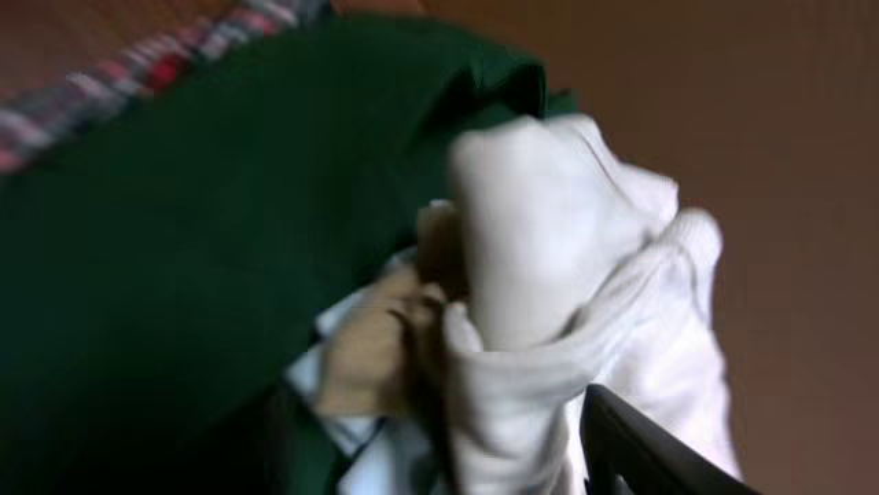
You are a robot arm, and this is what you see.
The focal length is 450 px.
Only counting the approach direction, the tan cloth near (382, 363) is forward of the fingertip plane by one centimetre.
From the hand's current position, the tan cloth near (382, 363) is to the left.
